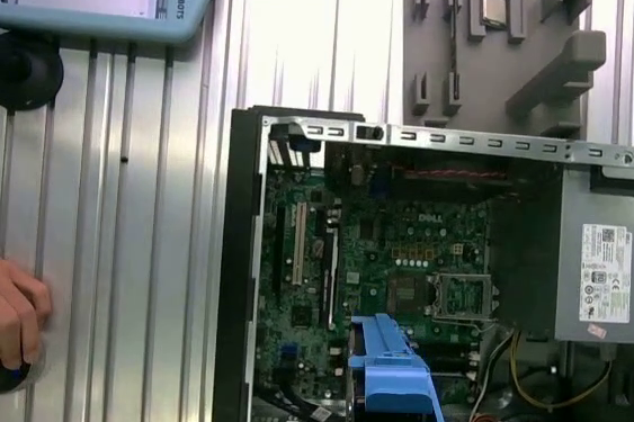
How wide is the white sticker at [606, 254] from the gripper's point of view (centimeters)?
~4.1 centimeters
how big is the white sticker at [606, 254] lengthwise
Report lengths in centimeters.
~7.7 centimeters
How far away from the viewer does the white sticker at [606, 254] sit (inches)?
~14.0 inches
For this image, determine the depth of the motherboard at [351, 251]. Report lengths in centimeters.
~48.1 centimeters
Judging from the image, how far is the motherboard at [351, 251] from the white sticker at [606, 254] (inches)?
~9.5 inches
